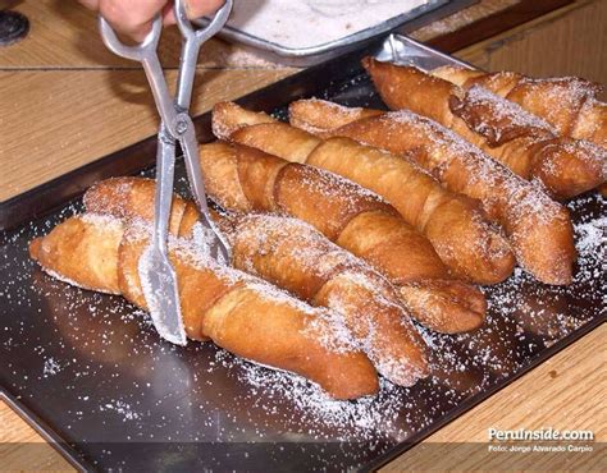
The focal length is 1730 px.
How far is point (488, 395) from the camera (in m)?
0.86
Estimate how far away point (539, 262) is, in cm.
91.2
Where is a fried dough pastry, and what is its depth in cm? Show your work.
Location: (211, 302)
Edges: (50, 233), (375, 376)
Apparent span = sqrt((375 - 50)^2 + (376 - 233)^2) = 355 px
True span: about 18.0 cm
Distance from the camera = focal length * true span / apparent span = 1730 * 18.0 / 355 = 87.7 cm
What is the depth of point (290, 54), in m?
1.17
